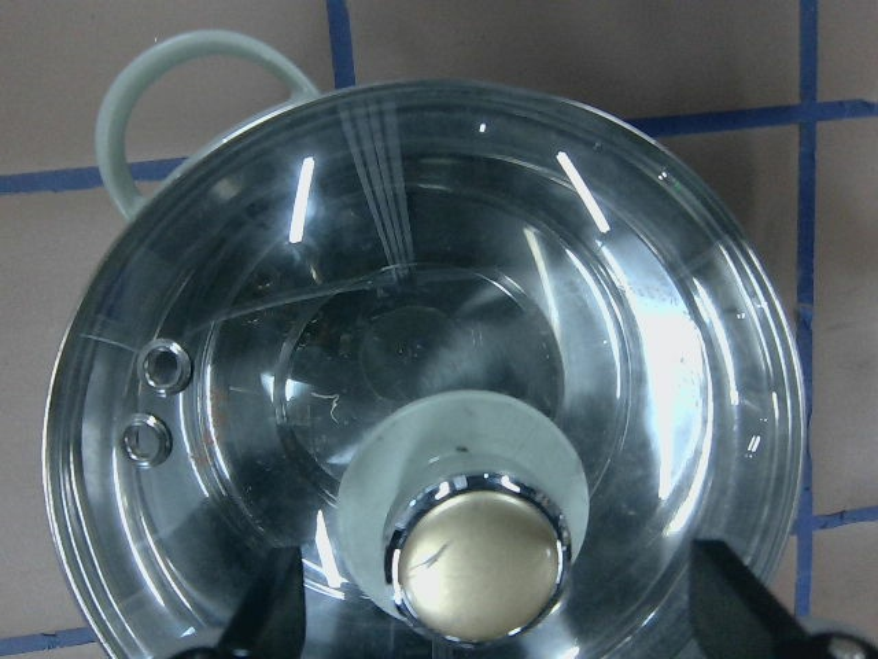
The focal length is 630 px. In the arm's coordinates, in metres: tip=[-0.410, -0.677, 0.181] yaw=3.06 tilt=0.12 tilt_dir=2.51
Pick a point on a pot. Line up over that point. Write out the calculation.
Pot: at (436, 337)
Going straight down, the gripper lands at: (491, 559)
Offset right in the image ≈ -0.001 m
Offset up in the image ≈ 0.032 m
Image right, in the arm's axes = (cos(yaw), sin(yaw)) = (cos(3.06), sin(3.06)) = (-0.997, 0.082)
Image up, in the arm's axes = (-sin(yaw), cos(yaw)) = (-0.082, -0.997)
Move = offset right × image right + offset up × image up = -0.001 × (-0.997, 0.082) + 0.032 × (-0.082, -0.997) = (-0.002, -0.032) m
New position = tip + move = (-0.410, -0.677) + (-0.002, -0.032) = (-0.412, -0.709) m
Length of the move = √((-0.002)² + (-0.032)²) = 0.032 m
Lined up to begin with (within 0.02 m)? 0.032 ≥ 0.02, so no
